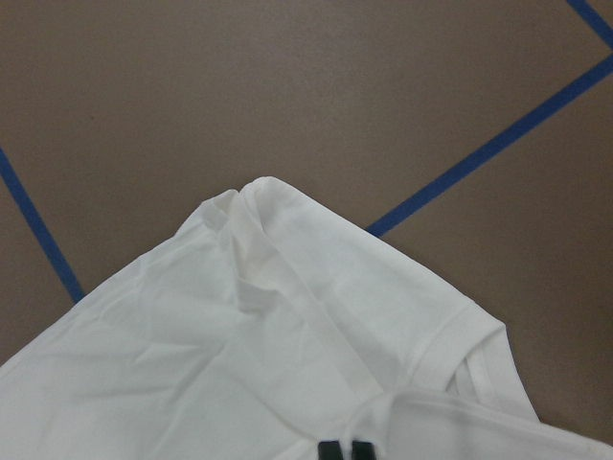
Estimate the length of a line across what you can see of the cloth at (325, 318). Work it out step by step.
Real span ≈ 28.1 cm
Edges: (60, 318), (493, 318)
Span in the image = 493 - 60 = 433 px
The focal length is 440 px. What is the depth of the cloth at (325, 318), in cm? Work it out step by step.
Depth = focal length × real span / span in the image = 440 × 28.1 / 433 = 28.6 cm
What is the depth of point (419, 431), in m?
0.245
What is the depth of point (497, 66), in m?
0.299
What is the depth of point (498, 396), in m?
0.262
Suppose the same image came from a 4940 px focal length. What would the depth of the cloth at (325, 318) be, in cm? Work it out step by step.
Depth = focal length × real span / span in the image = 4940 × 28.1 / 433 = 320.6 cm
